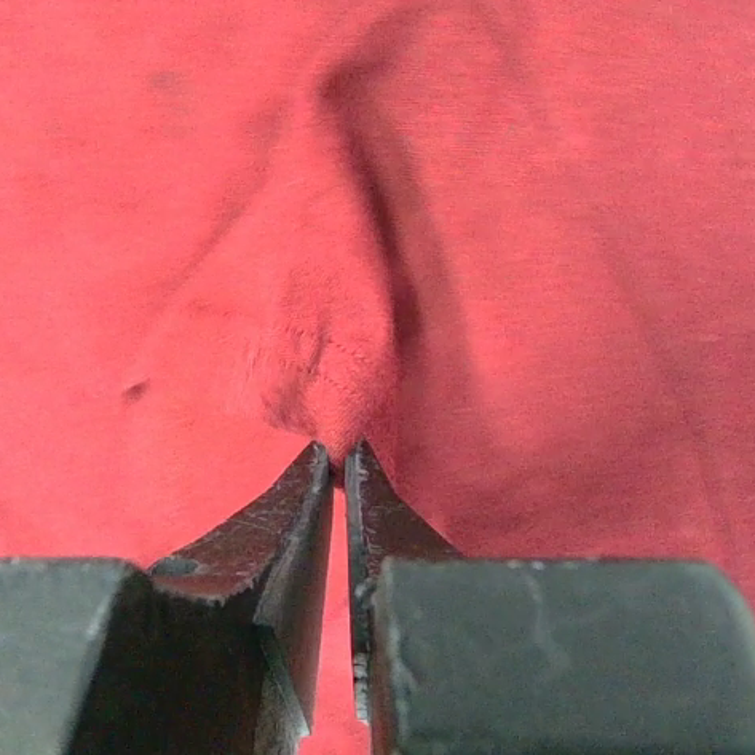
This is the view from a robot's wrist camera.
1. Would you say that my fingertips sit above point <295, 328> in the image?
no
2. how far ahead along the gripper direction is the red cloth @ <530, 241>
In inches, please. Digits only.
1.1
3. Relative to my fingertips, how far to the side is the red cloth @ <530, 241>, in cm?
4.2 right
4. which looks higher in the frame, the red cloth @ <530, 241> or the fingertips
the red cloth @ <530, 241>
